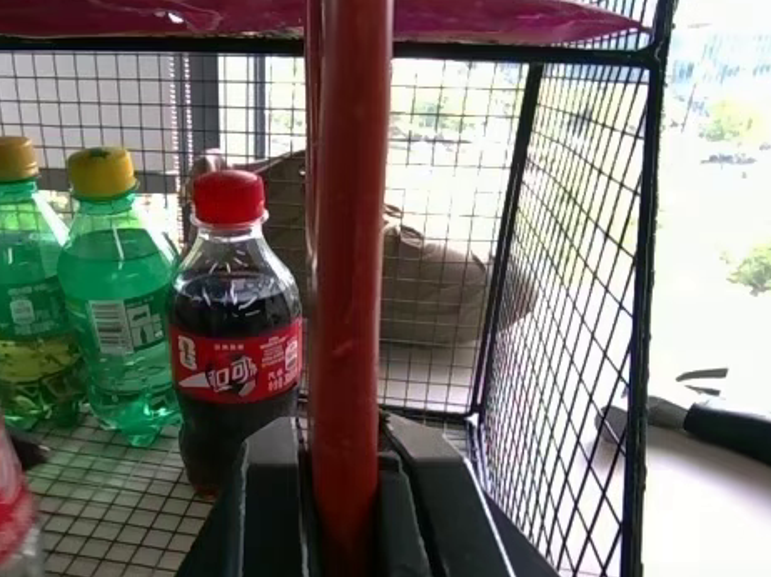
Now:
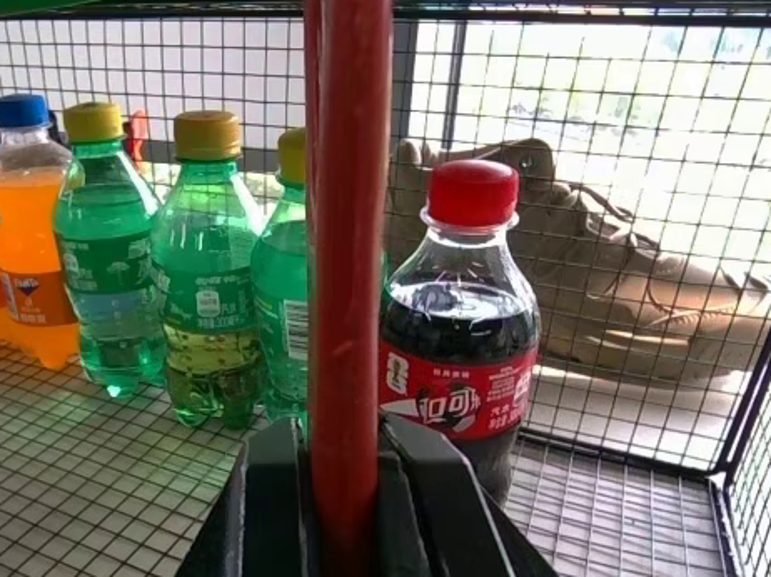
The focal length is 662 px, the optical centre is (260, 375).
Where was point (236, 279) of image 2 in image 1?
[46, 287]
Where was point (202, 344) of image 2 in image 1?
[24, 351]
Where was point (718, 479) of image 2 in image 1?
[473, 419]
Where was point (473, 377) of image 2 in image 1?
[247, 348]
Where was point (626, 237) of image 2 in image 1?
[393, 229]
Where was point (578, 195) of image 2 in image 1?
hidden
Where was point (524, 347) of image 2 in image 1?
[287, 320]
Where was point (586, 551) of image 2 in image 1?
hidden
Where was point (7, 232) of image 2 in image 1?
out of view
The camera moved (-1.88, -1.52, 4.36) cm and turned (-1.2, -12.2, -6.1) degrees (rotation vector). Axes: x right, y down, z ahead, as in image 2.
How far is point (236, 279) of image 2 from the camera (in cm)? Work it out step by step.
In image 1: (46, 287)
Lens distortion: small
Corrected for the turn = (46, 287) rotated by (1.2, 12.2, 6.1) degrees = (204, 263)
Disparity in x = 204 − 236 = -32 px
Pixels from centre = 204 − 260 = -56 px
Depth = (focal length × move right − pixels from centre × move ahead) / disparity = (662 × (-1.88) − (-56) × 4.36) / (-32) = (-1244.56 − (-244.16)) / (-32) = -1000.4 / (-32) = 31.3 cm
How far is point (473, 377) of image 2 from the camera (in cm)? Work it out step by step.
In image 1: (247, 348)
Lens distortion: small
Corrected for the turn = (247, 348) rotated by (1.2, 12.2, 6.1) degrees = (393, 340)
Disparity in x = 393 − 473 = -80 px
Pixels from centre = 393 − 260 = 133 px
Depth = (focal length × move right − pixels from centre × move ahead) / disparity = (662 × (-1.88) − 133 × 4.36) / (-80) = (-1244.56 − 579.88) / (-80) = -1824.44 / (-80) = 22.8 cm
